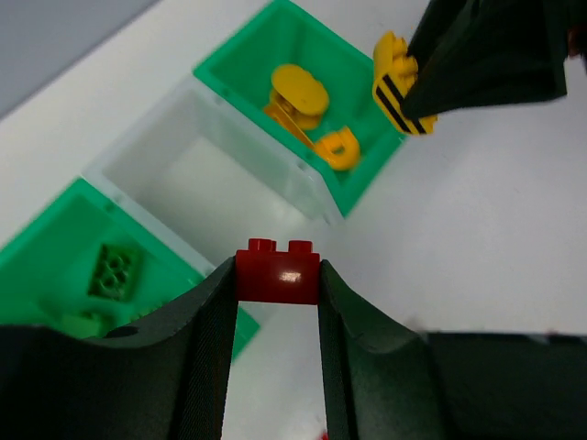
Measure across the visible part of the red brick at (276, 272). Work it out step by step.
Real size ≈ 2.0 cm
Endpoints: (275, 303), (278, 251)
Size in the image = √((278 - 275)² + (303 - 251)²) = 52 px
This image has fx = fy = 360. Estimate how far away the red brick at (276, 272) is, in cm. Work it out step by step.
Distance from the camera = focal length × real size / size in the image = 360 × 2.0 / 52 = 13.8 cm
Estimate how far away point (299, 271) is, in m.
0.14
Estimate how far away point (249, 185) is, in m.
0.36
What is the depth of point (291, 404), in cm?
31.7
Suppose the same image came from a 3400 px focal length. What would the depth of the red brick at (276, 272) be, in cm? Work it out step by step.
Distance from the camera = focal length × real size / size in the image = 3400 × 2.0 / 52 = 130.8 cm
